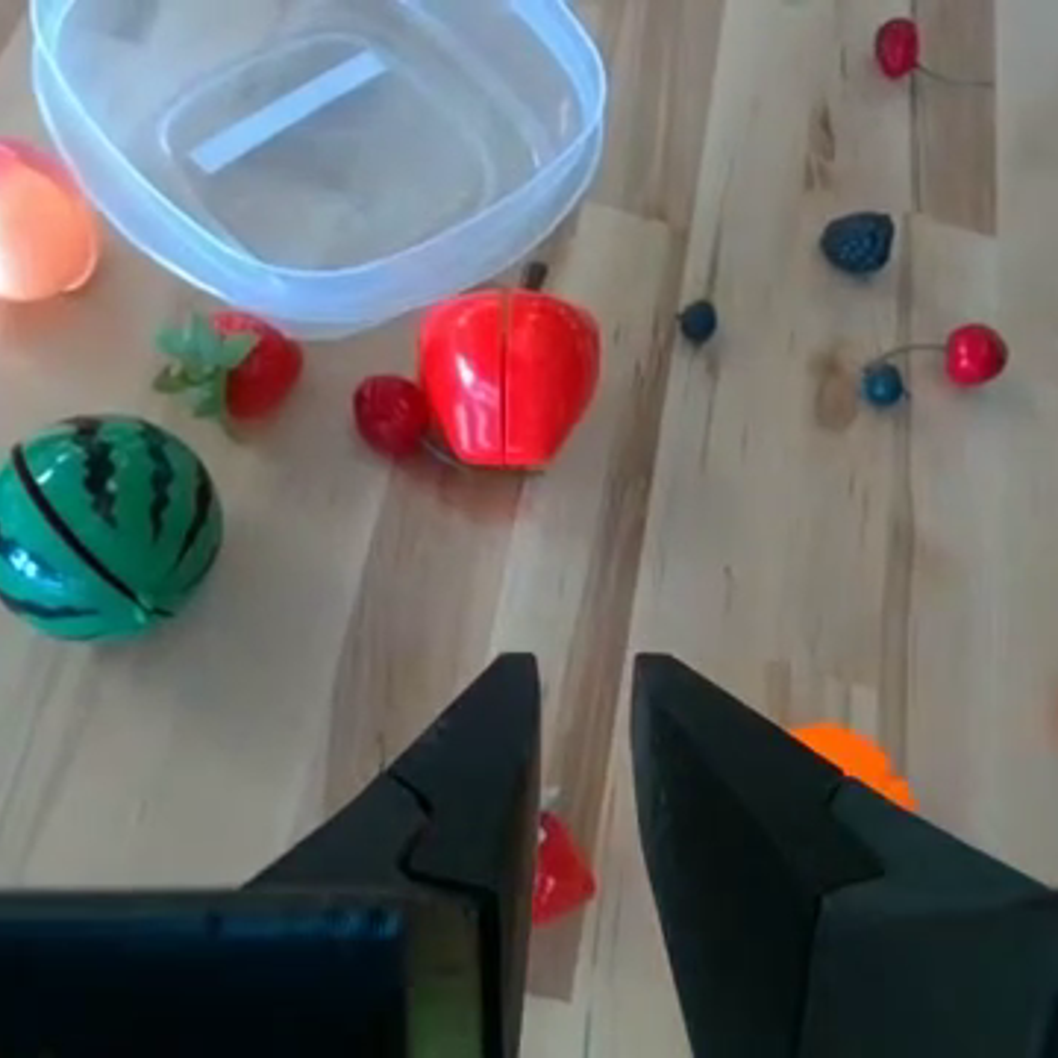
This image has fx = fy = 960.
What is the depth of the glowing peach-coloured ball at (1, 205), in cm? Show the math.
True size ≈ 4.6 cm
Edges: (1, 139), (1, 298)
Size in the image = 298 - 139 = 159 px
Depth = focal length * true size / size in the image = 960 * 4.6 / 159 = 27.8 cm
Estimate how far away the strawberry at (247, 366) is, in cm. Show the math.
True size ≈ 4.0 cm
Edges: (173, 361), (302, 370)
Size in the image = sqrt((302 - 173)^2 + (370 - 361)^2) = 129 px
Depth = focal length * true size / size in the image = 960 * 4.0 / 129 = 29.8 cm
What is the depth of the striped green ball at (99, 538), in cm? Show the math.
True size ≈ 5.7 cm
Edges: (99, 418), (99, 639)
Size in the image = 639 - 418 = 221 px
Depth = focal length * true size / size in the image = 960 * 5.7 / 221 = 24.8 cm
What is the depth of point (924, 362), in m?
0.37
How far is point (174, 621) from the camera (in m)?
0.28
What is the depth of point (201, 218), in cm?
33.4
